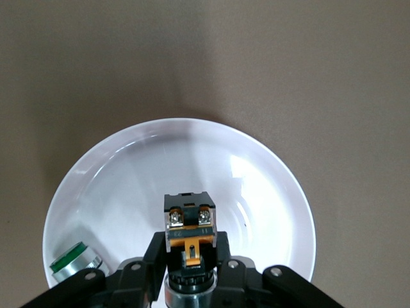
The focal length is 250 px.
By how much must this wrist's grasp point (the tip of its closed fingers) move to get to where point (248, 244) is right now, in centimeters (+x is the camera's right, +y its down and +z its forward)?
(4.2, 0.7, 2.1)

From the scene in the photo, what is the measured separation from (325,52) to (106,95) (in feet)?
0.509

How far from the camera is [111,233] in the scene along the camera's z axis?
179 millimetres

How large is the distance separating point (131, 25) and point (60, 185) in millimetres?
115

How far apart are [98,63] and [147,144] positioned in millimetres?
63

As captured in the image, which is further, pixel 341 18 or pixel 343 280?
pixel 343 280

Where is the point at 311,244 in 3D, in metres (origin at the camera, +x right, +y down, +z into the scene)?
(0.073, 0.062, 0.171)

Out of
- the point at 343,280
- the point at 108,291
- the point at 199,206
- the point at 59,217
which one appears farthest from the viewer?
the point at 343,280

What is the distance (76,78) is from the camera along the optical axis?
0.549 ft

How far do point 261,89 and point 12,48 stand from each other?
0.170m

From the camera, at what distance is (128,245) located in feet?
0.593

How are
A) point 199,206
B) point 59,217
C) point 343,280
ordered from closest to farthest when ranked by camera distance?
point 199,206
point 59,217
point 343,280

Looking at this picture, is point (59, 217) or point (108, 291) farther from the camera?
point (59, 217)

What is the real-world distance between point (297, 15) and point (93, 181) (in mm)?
180

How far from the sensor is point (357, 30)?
0.172 m

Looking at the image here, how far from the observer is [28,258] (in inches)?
7.16

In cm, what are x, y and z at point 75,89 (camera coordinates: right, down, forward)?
(-9.0, -4.5, 16.8)

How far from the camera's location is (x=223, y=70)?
0.171m

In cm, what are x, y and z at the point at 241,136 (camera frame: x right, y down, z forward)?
(2.3, -1.2, 16.2)

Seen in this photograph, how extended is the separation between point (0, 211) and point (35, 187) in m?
0.031

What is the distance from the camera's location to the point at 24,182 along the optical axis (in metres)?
0.175

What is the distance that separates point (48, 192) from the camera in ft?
0.579

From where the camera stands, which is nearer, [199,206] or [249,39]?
[199,206]

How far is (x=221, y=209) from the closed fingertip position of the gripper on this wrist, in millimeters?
35

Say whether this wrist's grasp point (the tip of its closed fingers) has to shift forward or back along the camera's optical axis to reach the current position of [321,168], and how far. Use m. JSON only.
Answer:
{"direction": "forward", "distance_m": 0.020}

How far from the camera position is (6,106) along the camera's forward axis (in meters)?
0.168

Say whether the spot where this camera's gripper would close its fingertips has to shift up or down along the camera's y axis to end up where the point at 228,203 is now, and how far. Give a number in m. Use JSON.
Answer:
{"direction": "up", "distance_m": 0.024}
